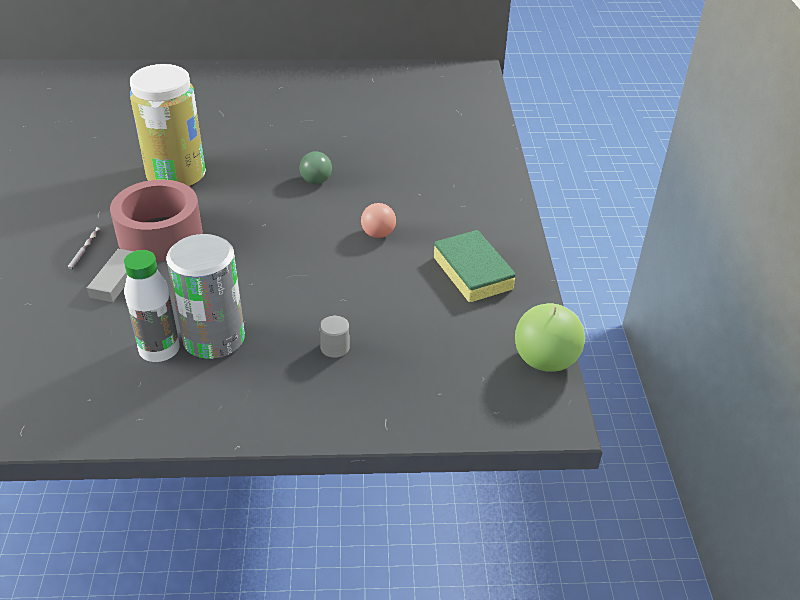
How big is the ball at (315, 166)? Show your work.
Physical size: about 4.2 cm
Endpoints: (304, 179), (326, 156)
Apparent size = sqrt((326 - 304)^2 + (179 - 156)^2) = 32 px
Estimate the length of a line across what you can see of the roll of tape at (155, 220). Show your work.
Physical size: about 9.8 cm
Endpoints: (115, 230), (198, 210)
Apparent size = sqrt((198 - 115)^2 + (230 - 210)^2) = 85 px
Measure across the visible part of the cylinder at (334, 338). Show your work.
Physical size: about 4.2 cm
Endpoints: (333, 316), (335, 356)
Apparent size = sqrt((335 - 333)^2 + (356 - 316)^2) = 40 px
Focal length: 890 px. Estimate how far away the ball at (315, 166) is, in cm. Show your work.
Distance from the camera = focal length * physical size / apparent size = 890 * 4.2 / 32 = 116.8 cm
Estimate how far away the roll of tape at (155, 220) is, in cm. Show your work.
Distance from the camera = focal length * physical size / apparent size = 890 * 9.8 / 85 = 102.6 cm
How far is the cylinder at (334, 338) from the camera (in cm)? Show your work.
Distance from the camera = focal length * physical size / apparent size = 890 * 4.2 / 40 = 93.5 cm
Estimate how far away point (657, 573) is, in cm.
147.0
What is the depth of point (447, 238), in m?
1.068
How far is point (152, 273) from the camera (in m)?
0.876
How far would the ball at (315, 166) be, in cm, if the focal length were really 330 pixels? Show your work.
Distance from the camera = focal length * physical size / apparent size = 330 * 4.2 / 32 = 43.3 cm
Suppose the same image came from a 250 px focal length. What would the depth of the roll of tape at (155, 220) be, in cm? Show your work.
Distance from the camera = focal length * physical size / apparent size = 250 * 9.8 / 85 = 28.8 cm
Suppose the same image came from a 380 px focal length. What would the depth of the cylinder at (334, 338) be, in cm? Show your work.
Distance from the camera = focal length * physical size / apparent size = 380 * 4.2 / 40 = 39.9 cm
